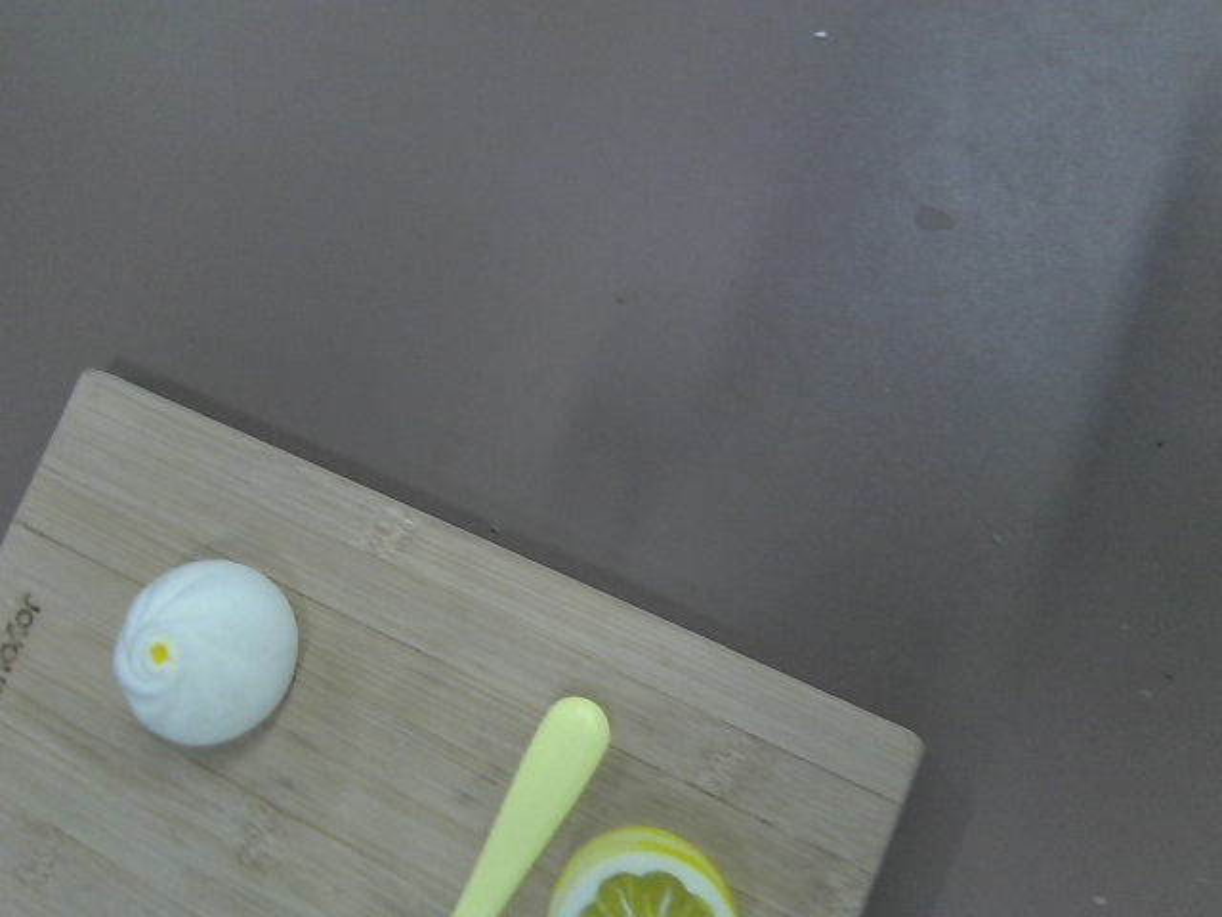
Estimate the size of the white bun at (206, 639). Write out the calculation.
Real size ≈ 5.9 cm
Edges: (206, 560), (206, 746)
Size in pixels = 746 - 560 = 186 px
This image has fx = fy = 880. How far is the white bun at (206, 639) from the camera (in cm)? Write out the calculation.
Depth = focal length * real size / size in pixels = 880 * 5.9 / 186 = 27.9 cm
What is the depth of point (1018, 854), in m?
0.276
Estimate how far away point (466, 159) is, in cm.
34.4
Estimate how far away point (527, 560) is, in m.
0.309
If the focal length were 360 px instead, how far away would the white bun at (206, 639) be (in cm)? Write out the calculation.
Depth = focal length * real size / size in pixels = 360 * 5.9 / 186 = 11.4 cm
